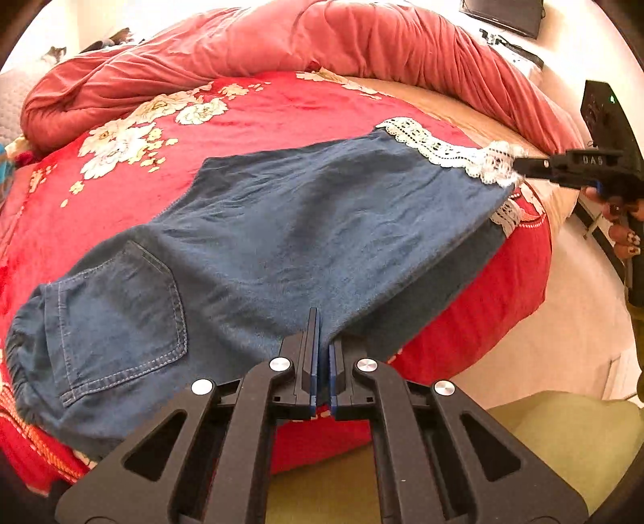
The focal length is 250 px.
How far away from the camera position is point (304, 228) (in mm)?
183

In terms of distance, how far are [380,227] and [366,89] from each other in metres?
0.440

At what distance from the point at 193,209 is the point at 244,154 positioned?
0.273 ft

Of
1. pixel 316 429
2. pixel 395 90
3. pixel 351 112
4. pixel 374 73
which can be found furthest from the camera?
pixel 374 73

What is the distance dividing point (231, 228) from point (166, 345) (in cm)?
9.8

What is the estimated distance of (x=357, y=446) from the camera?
0.134m

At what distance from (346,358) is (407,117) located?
16.50 inches

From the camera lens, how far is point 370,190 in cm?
21.9

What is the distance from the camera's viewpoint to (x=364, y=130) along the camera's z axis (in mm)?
326

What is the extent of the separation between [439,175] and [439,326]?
16.4 cm

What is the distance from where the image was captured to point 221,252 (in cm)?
16.3

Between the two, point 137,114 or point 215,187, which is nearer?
point 215,187

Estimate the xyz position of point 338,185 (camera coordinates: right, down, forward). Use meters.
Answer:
(0.016, -0.065, 0.215)

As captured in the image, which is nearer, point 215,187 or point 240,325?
point 240,325

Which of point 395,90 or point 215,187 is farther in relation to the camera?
point 395,90

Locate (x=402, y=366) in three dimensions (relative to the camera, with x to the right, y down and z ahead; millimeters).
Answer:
(54, 72, 147)

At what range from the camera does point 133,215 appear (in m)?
0.201

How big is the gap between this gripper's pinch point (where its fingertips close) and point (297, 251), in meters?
0.059

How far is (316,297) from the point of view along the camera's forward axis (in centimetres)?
14.9

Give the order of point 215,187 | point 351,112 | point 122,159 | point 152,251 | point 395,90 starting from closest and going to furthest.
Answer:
point 152,251 → point 215,187 → point 122,159 → point 351,112 → point 395,90

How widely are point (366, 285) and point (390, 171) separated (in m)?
0.150

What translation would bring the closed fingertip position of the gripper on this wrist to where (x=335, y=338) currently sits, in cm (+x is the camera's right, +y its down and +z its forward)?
(0.6, -0.1, -2.9)

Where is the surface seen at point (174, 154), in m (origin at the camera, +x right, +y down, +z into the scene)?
(-0.200, -0.141, 0.274)

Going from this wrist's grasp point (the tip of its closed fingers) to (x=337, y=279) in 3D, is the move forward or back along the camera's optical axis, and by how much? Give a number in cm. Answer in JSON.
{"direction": "forward", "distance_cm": 2.5}

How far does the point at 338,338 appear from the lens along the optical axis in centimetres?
10.1

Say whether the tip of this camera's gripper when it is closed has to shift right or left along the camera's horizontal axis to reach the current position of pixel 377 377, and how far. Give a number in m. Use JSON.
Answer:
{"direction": "right", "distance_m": 0.018}

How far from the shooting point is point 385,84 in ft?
1.893
